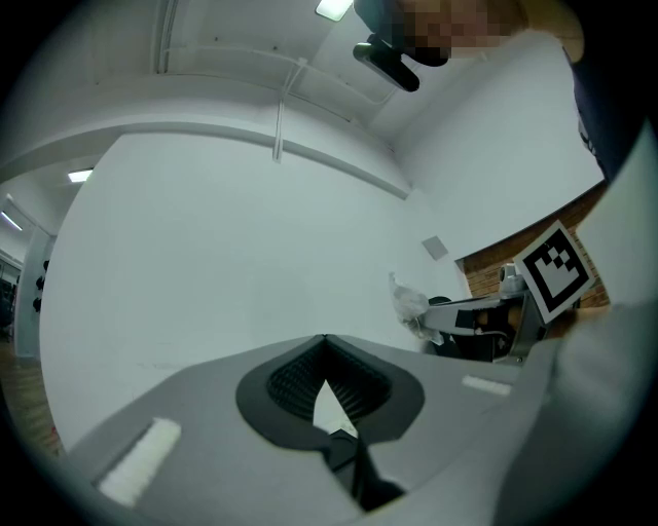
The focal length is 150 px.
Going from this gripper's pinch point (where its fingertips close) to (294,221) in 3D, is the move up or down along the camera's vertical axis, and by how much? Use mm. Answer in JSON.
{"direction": "up", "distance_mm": 233}

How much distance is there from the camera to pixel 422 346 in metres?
0.77

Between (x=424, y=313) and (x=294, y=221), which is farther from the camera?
(x=294, y=221)

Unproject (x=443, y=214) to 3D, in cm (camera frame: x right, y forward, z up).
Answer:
(109.2, 121.7, 44.6)

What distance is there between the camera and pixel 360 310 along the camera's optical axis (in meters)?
0.66

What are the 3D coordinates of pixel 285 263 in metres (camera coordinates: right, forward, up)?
(-0.157, 0.576, -0.006)

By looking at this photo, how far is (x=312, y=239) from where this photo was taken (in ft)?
2.22

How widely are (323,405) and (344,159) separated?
4.489 ft

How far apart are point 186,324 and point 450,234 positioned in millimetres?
1766

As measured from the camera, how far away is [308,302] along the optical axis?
565mm

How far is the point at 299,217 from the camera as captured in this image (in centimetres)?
68.9

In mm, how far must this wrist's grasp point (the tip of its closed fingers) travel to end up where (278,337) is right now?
437

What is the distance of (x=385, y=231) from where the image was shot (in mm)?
995

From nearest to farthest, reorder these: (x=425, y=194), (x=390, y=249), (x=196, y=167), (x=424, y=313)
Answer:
(x=424, y=313) → (x=196, y=167) → (x=390, y=249) → (x=425, y=194)

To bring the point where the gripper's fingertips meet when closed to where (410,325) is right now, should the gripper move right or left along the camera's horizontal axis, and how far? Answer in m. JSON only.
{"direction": "right", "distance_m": 0.094}

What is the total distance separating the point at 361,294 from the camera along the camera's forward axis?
700mm

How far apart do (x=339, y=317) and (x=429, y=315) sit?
0.48 m

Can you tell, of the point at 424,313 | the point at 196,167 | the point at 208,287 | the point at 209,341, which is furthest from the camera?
the point at 196,167

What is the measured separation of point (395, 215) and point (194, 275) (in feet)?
4.30

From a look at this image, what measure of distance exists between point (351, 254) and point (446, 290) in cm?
101.3

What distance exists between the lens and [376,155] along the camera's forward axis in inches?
54.14

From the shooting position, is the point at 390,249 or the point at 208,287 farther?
the point at 390,249

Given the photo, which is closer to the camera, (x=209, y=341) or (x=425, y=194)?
(x=209, y=341)

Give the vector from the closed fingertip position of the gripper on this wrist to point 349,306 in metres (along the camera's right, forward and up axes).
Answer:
(0.087, 0.532, -0.138)

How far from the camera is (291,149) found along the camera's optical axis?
831mm

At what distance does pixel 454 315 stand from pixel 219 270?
1.903 feet

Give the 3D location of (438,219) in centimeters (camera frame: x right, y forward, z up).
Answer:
(105.3, 125.3, 40.2)
